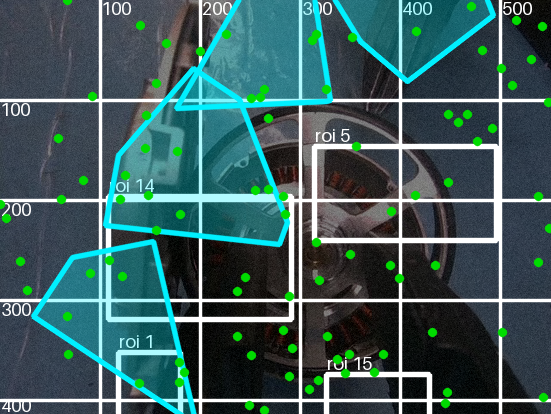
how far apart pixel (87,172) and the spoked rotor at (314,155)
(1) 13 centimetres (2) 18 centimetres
(1) 13 centimetres
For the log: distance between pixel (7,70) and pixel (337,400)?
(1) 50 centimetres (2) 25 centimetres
(2) 25 centimetres
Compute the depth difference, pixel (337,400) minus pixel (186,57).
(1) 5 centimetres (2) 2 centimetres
(1) 5 centimetres
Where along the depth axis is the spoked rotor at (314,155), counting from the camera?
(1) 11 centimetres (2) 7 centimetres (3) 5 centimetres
(1) 11 centimetres
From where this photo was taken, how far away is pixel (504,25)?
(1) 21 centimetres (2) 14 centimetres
(1) 21 centimetres
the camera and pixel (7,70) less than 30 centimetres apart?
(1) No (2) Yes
(2) Yes
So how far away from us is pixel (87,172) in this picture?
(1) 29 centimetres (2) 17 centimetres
(2) 17 centimetres
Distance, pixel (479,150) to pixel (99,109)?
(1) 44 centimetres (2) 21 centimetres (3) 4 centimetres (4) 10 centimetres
(2) 21 centimetres
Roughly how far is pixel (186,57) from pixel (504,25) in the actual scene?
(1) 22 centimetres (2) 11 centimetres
(1) 22 centimetres
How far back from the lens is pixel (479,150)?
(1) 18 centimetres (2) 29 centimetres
(1) 18 centimetres
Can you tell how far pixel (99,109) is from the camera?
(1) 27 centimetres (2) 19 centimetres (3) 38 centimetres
(2) 19 centimetres
